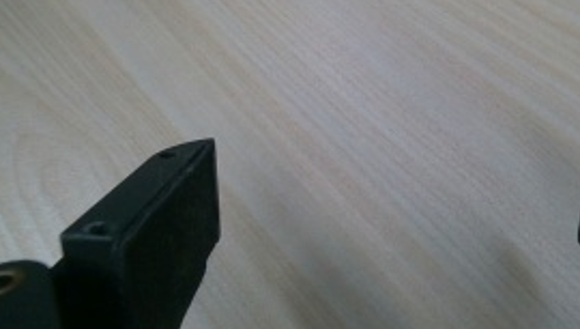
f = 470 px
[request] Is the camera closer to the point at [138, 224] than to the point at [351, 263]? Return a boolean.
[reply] true
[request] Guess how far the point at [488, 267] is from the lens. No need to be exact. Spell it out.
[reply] five inches
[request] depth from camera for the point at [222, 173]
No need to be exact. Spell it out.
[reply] five inches
